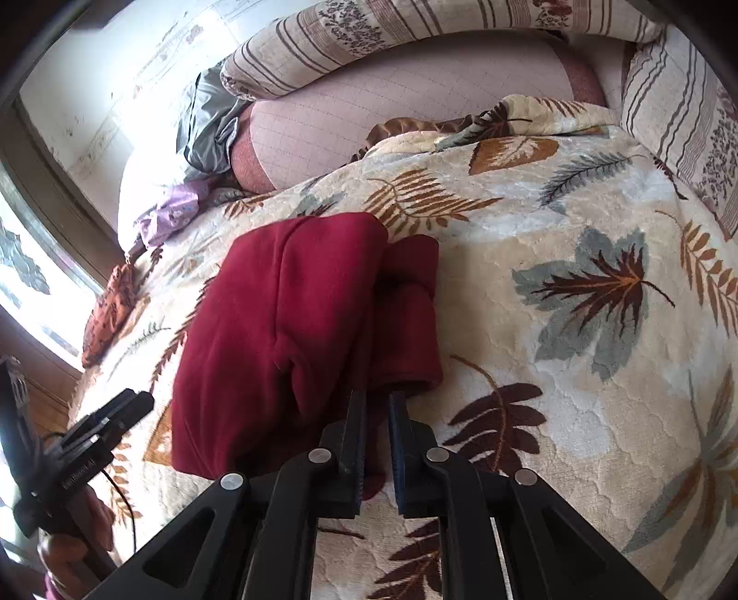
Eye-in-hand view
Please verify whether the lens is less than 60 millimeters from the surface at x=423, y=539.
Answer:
No.
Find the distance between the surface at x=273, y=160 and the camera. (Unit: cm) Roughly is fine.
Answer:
About 47 centimeters.
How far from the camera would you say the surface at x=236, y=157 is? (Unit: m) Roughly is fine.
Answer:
About 0.48 meters.
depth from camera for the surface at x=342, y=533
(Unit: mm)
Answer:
About 146 millimeters.
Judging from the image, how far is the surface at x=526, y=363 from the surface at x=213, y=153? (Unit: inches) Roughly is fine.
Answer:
About 26 inches.
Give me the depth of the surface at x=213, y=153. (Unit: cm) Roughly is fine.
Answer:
About 46 centimeters.
